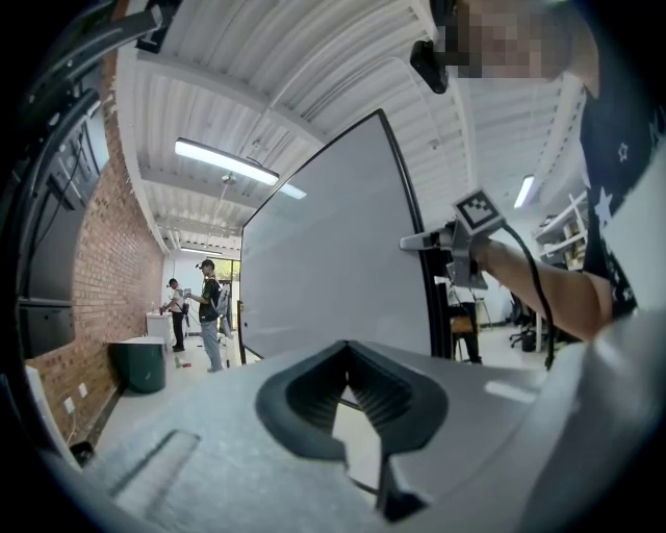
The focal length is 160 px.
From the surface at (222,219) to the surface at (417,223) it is 3.2 m.
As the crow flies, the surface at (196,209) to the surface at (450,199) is 4.4 m.
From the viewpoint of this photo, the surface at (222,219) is 2.5 m away.
